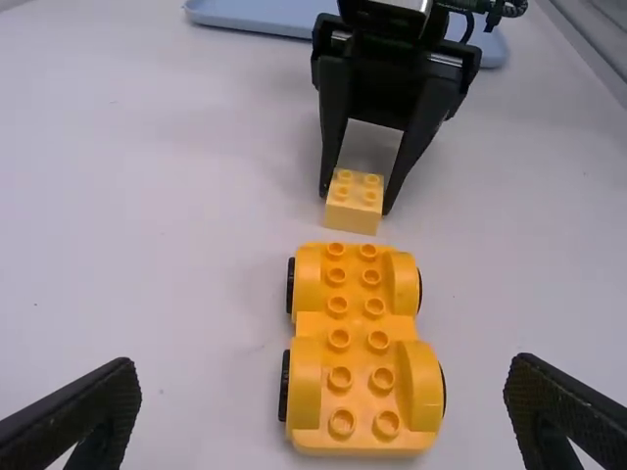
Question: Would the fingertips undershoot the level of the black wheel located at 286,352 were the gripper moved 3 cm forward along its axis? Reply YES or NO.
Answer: YES

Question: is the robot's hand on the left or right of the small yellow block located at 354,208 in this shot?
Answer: left

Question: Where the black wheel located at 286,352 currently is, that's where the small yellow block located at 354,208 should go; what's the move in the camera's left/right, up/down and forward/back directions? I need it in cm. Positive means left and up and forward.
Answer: [+3.2, -6.2, -6.6]

